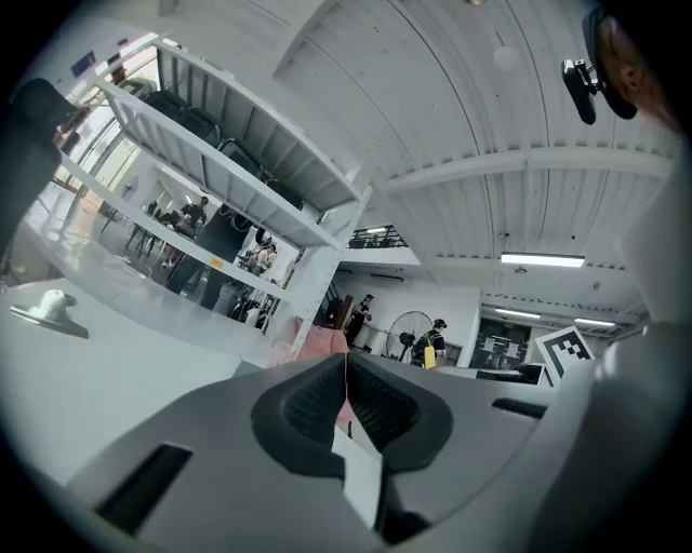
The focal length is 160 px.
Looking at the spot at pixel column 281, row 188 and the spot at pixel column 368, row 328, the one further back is the spot at pixel column 368, row 328.
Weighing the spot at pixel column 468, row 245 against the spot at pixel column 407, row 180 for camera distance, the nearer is the spot at pixel column 407, row 180.
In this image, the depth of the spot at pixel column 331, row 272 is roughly 113 cm.
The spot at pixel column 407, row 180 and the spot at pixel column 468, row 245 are 189 cm apart.
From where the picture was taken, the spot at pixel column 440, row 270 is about 398 cm away.
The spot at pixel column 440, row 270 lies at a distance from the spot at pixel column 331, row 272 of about 380 cm.
